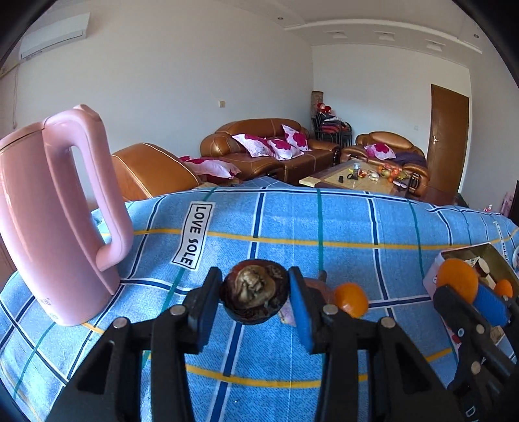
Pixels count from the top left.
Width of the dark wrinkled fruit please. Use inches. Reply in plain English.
Approximately 1.4 inches.
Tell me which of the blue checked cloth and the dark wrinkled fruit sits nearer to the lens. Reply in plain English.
The dark wrinkled fruit is nearer the lens.
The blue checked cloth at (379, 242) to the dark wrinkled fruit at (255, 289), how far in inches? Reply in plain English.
roughly 7.9 inches
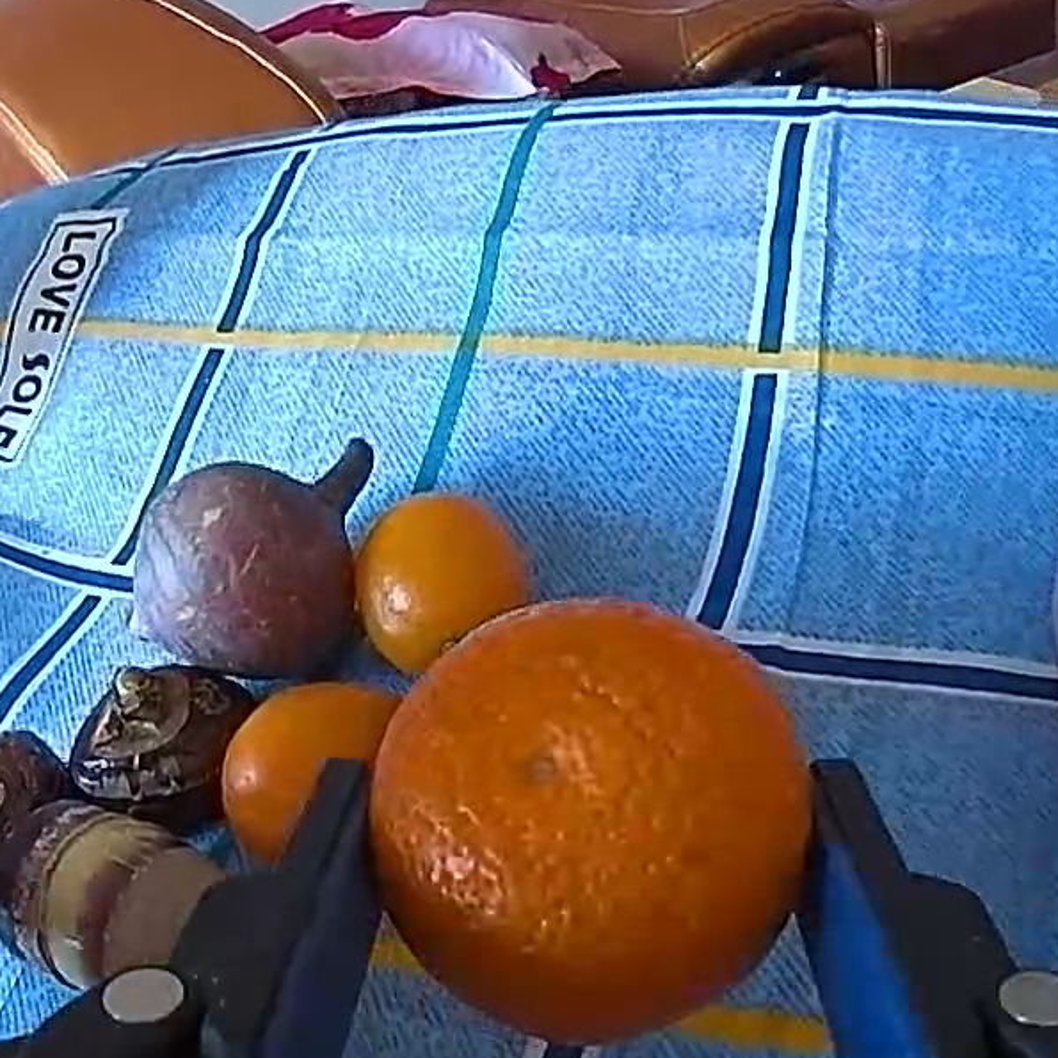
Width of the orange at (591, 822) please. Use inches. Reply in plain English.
Approximately 1.7 inches.
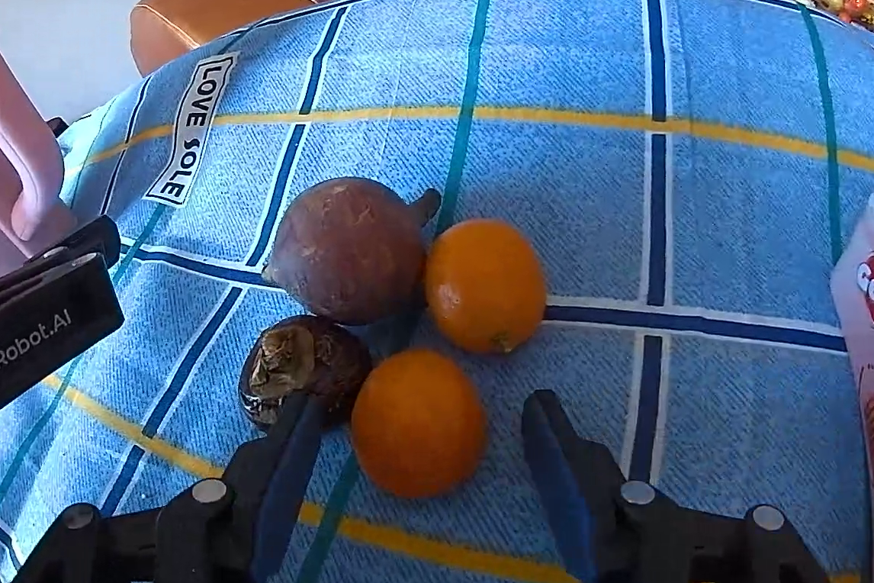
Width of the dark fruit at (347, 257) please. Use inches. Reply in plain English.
Approximately 1.7 inches.
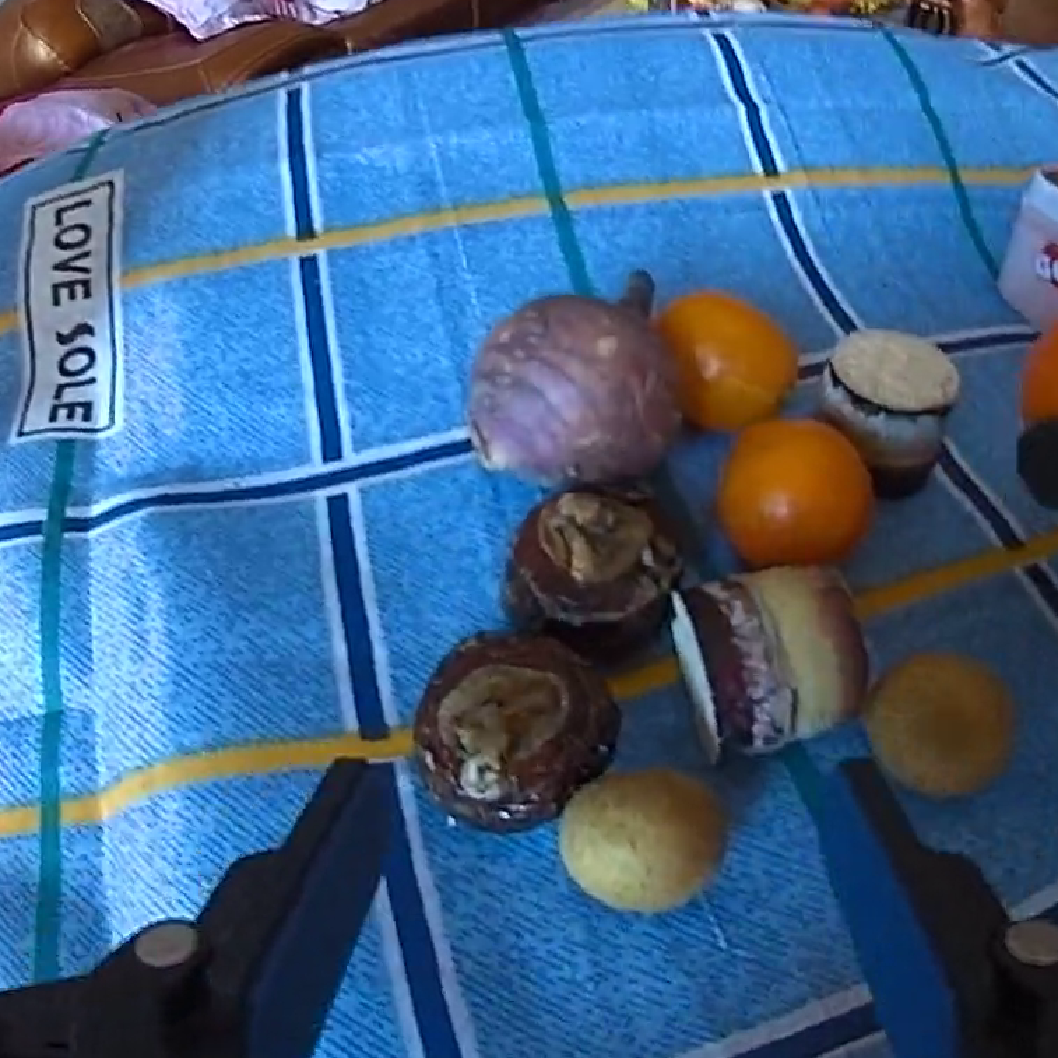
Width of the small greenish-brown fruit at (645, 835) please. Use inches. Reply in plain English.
Approximately 1.1 inches.
